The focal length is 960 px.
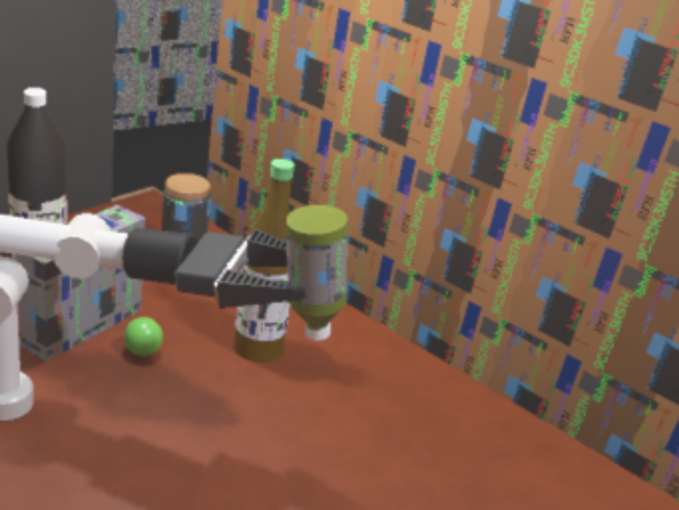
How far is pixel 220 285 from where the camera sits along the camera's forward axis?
3.599ft

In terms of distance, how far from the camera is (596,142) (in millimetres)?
1428

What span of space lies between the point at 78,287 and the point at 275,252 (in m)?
0.347

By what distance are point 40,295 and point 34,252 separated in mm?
151

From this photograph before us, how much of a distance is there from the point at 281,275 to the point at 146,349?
0.733 feet

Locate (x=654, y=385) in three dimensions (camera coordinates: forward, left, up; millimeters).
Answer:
(1459, -453, -192)

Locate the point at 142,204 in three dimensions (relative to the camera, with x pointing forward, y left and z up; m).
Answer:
(1.828, 0.374, 0.099)

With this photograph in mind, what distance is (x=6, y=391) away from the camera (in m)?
1.213

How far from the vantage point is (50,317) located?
1.320m

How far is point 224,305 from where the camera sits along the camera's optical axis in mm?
1111

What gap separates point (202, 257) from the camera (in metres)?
1.149

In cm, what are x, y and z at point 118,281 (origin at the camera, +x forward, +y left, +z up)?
(142.6, 33.1, -3.8)

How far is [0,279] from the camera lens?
3.721 feet

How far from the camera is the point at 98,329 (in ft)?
4.677

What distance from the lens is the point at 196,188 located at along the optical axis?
1.581 m
